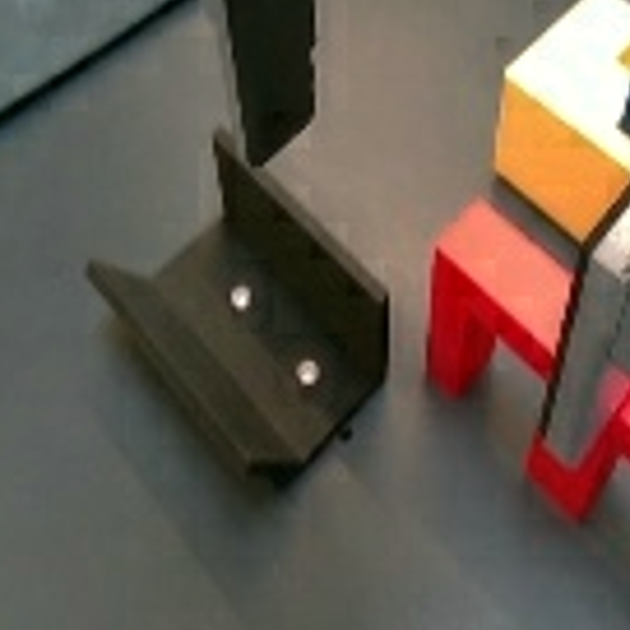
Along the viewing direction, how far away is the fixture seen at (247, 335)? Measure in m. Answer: 0.368m
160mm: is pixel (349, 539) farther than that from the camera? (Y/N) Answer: Y
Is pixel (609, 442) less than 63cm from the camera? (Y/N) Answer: Y
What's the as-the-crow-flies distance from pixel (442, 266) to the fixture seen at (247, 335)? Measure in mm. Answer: 108mm
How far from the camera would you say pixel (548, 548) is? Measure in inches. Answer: 12.1in
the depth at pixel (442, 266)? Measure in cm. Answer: 30.9cm
